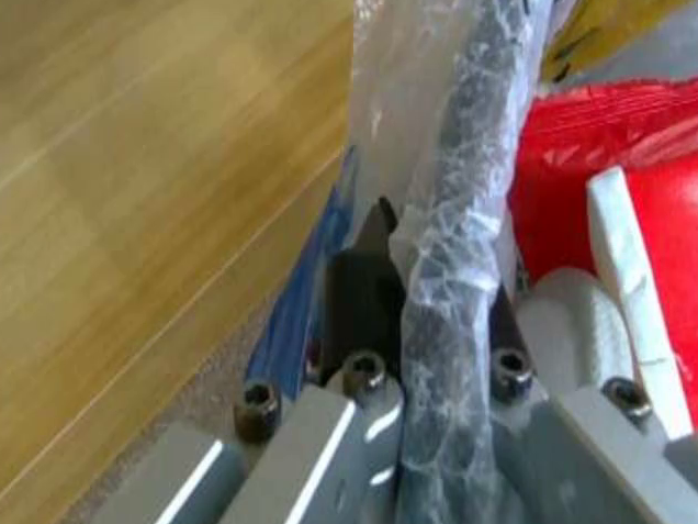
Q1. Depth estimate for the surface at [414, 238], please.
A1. Around 0.113 m.

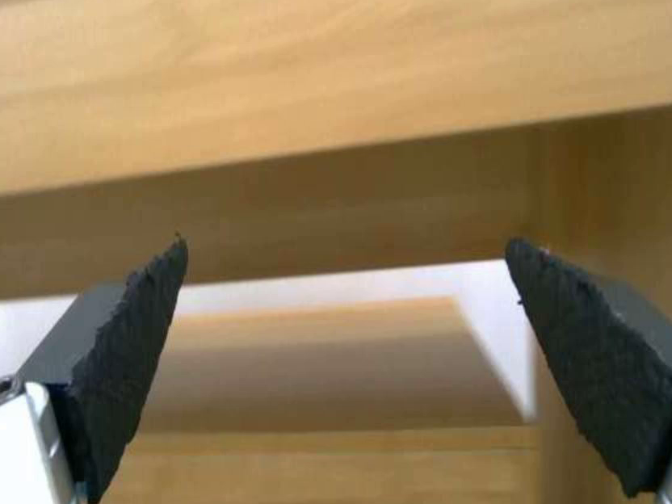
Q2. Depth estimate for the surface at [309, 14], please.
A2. Around 0.204 m.

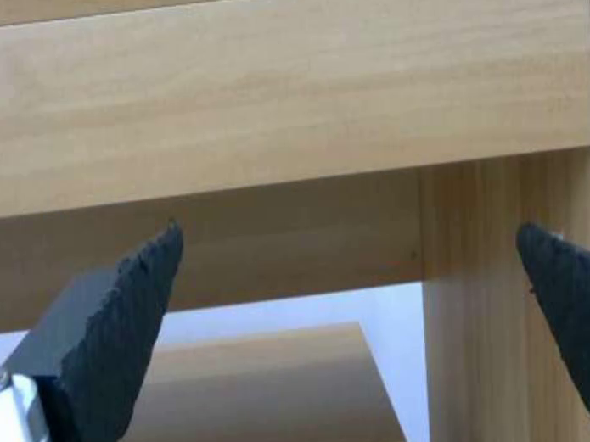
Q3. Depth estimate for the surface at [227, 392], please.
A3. Around 0.583 m.

